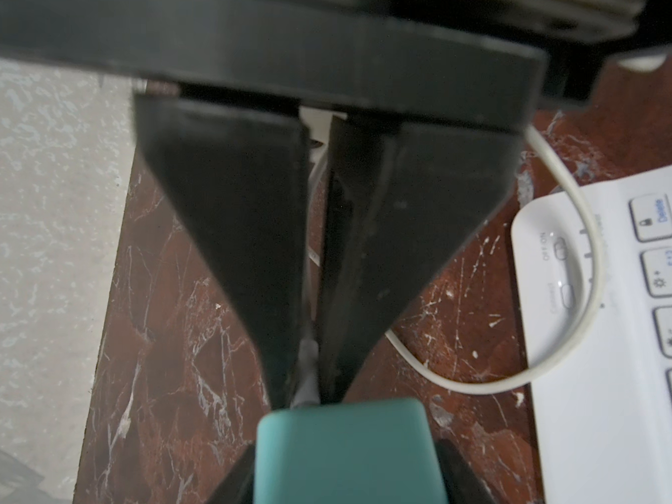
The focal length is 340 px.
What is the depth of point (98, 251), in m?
0.440
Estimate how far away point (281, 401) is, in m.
0.082
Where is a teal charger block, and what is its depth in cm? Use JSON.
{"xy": [351, 503], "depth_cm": 6.5}
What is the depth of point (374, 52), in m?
0.038
